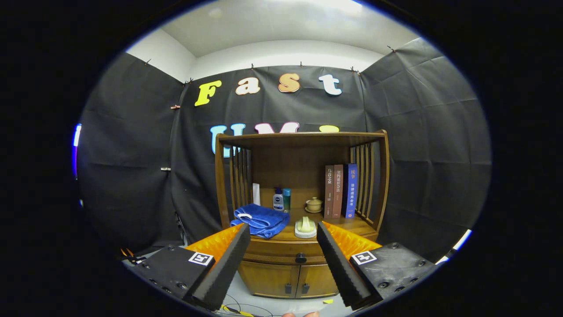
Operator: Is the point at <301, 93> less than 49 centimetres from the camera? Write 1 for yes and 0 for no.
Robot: 0
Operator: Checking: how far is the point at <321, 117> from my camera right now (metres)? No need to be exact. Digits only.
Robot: 1.12
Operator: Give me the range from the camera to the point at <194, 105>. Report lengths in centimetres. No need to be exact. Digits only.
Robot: 114
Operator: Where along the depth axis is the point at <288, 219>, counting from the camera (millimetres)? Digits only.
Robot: 556
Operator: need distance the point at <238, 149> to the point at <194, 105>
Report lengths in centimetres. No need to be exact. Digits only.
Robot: 105
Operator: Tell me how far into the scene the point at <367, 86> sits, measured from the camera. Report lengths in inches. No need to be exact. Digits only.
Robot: 41
